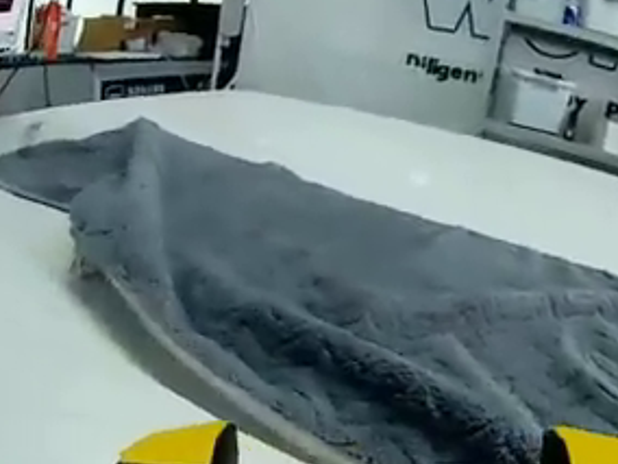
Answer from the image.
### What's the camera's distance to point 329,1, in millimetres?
Close to 2595 mm.

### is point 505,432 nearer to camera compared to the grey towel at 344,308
Yes.

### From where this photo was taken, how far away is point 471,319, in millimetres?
Maybe 277 mm.

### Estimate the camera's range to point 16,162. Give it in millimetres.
About 450 mm.

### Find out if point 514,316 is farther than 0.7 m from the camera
No.

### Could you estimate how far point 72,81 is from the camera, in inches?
Looks like 78.5 in.

